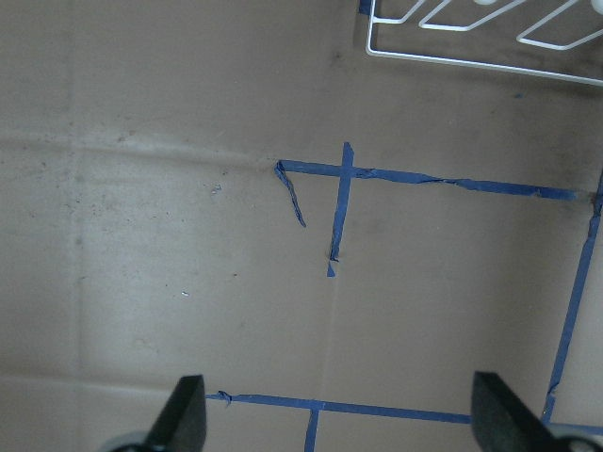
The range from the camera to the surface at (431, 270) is 42.5 centimeters.
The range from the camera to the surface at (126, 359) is 44.6 centimeters.
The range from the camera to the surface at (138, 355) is 44.5 centimeters.
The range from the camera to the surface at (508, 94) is 39.1 centimeters.
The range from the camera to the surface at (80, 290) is 43.1 centimeters.
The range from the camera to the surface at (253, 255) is 42.3 centimeters.
